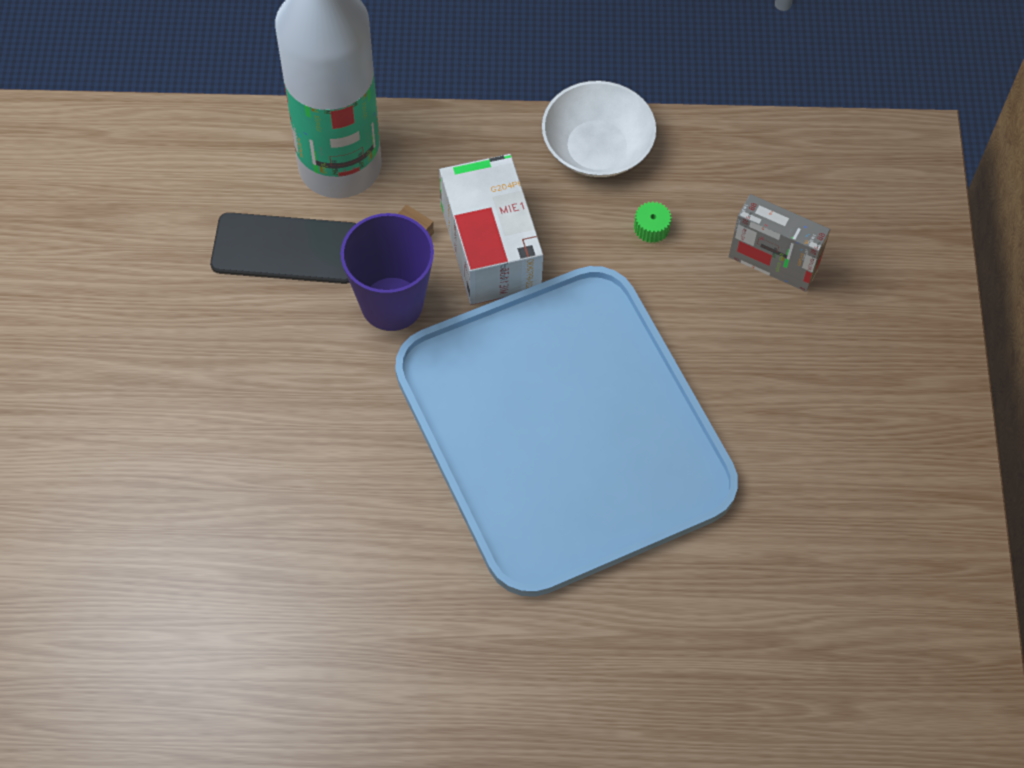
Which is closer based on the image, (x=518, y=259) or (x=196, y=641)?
(x=196, y=641)

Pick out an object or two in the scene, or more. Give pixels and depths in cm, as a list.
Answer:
- phone (280, 247): 185.0 cm

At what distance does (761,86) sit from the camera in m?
2.974

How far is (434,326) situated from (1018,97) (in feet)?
2.181

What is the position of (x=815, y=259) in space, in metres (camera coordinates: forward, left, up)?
(1.787, -0.299, 0.123)

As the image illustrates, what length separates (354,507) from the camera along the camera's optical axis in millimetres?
1727

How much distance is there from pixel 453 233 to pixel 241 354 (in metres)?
0.245

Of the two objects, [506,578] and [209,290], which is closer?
[506,578]

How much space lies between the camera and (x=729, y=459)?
1740 millimetres

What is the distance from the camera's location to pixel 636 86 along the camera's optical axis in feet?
9.746

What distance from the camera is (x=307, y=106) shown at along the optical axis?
5.749 feet

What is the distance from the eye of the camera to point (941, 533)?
1723mm

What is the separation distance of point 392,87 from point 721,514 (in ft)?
4.720

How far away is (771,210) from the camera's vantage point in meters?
1.793

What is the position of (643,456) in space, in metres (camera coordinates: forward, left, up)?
(1.752, -0.127, -0.070)

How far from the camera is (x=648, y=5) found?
304.8cm

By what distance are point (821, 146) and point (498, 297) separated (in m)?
0.392

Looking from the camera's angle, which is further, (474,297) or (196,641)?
(474,297)
